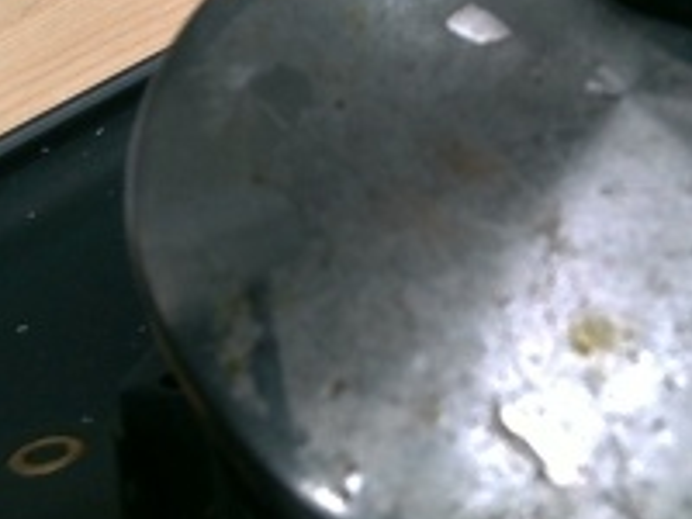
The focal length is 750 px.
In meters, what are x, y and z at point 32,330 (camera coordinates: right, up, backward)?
(-0.064, -0.015, -0.166)

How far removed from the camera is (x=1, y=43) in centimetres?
23.9

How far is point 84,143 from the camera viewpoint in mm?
191

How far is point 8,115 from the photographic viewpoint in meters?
0.22

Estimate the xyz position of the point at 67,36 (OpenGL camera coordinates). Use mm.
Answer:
(-82, 67, -237)

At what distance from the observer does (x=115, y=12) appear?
24.1cm

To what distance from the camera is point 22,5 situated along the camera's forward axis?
24.9 centimetres

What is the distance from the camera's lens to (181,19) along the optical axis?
0.772ft

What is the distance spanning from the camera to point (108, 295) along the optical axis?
167 mm

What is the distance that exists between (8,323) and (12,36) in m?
0.11

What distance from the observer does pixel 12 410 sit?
0.15 m

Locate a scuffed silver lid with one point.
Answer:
[652, 271]
